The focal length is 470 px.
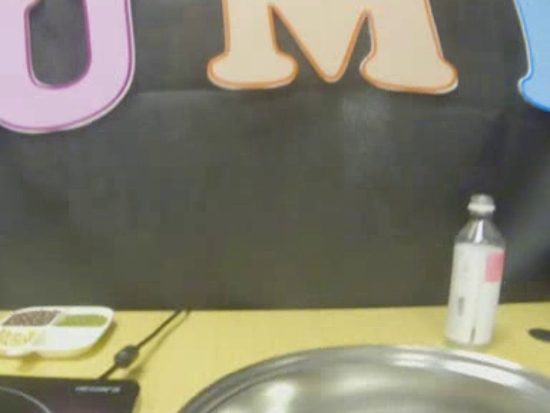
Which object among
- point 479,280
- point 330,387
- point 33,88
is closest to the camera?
point 330,387

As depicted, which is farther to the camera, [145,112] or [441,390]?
[145,112]

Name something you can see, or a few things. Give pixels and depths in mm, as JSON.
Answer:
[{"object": "steel pot", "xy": [418, 407], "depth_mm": 292}]

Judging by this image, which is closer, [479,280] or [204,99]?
[479,280]

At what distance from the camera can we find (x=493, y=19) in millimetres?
636

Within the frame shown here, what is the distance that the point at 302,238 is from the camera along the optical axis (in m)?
0.656

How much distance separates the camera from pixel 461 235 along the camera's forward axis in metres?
0.534

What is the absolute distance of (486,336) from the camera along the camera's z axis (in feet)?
1.678

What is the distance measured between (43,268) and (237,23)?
1.646 ft

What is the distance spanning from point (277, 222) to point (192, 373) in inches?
11.16

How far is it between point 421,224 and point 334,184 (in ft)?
0.491

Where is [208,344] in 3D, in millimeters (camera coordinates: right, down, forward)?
(-77, 188, 524)

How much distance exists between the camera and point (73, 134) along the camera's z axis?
1.991ft

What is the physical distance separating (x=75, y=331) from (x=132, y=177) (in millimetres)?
257

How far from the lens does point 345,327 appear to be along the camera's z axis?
1.962ft

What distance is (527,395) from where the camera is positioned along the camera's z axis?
261 millimetres

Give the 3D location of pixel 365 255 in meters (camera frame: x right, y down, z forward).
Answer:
(0.135, 0.077, 0.667)

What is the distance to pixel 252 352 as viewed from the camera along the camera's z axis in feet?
1.663
